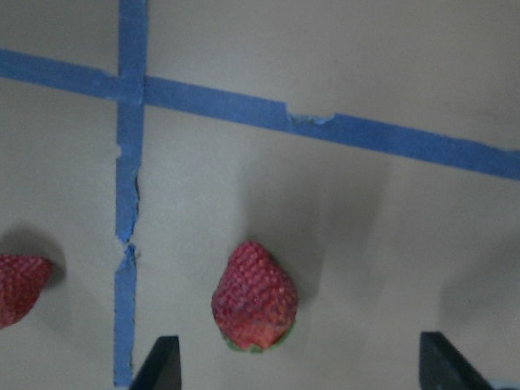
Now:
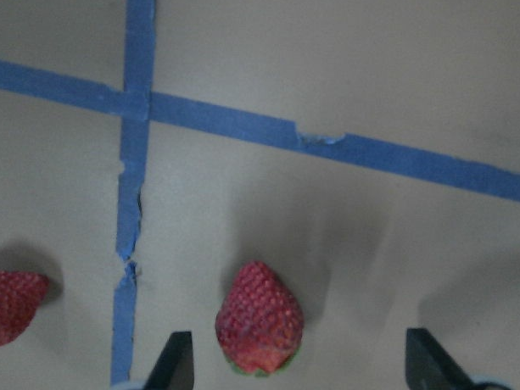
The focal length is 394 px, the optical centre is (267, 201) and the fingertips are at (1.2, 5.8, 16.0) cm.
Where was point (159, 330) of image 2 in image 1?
[158, 311]
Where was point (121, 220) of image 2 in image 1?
[120, 204]
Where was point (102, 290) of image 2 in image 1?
[103, 272]
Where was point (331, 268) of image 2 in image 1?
[324, 247]
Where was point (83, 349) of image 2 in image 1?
[86, 331]
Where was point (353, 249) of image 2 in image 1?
[345, 228]
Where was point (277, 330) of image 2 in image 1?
[271, 307]
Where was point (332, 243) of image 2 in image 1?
[325, 223]
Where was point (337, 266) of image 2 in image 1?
[330, 245]
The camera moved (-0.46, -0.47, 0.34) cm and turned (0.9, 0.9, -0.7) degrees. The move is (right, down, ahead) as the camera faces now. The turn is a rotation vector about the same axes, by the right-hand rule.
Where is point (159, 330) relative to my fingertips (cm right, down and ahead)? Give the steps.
Same point in image 1: (158, 311)
Lens distortion: small
Corrected for the turn = (158, 311) rotated by (-0.9, -0.9, 0.7) degrees = (149, 317)
Parallax in y = 317 - 330 = -13 px
Pixels from centre = 317 - 201 = 116 px
Depth = (focal length × move down - pixels from centre × move ahead) / parallax = (394 × (-0.47) - 116 × 0.34) / (-13) = (-185.18 - 39.44) / (-13) = -224.62 / (-13) = 17.3 cm
Right of the camera = (x - centre x) × depth / focal length = (159 - 267) × 17.3 / 394 = -4.7 cm
Down from the camera = (y - centre y) × depth / focal length = (330 - 201) × 17.3 / 394 = 5.7 cm
Offset = (right, down, depth) - fingertips = (-4.7, 5.7, 17.3) - (1.2, 5.8, 16.0) = (-5.9, -0.1, 1.3) cm
Between the fingers? no
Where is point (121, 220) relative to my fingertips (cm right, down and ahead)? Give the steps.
Same point in image 1: (120, 204)
Lens distortion: small
Corrected for the turn = (120, 204) rotated by (-0.9, -0.9, 0.7) degrees = (113, 208)
Parallax in y = 208 - 220 = -12 px
Pixels from centre = 208 - 201 = 7 px
Depth = (focal length × move down - pixels from centre × move ahead) / parallax = (394 × (-0.47) - 7 × 0.34) / (-12) = (-185.18 - 2.38) / (-12) = -187.56 / (-12) = 15.6 cm
Right of the camera = (x - centre x) × depth / focal length = (121 - 267) × 15.6 / 394 = -5.8 cm
Down from the camera = (y - centre y) × depth / focal length = (220 - 201) × 15.6 / 394 = 0.8 cm
Offset = (right, down, depth) - fingertips = (-5.8, 0.8, 15.6) - (1.2, 5.8, 16.0) = (-7.0, -5.0, -0.4) cm
Between the fingers? no
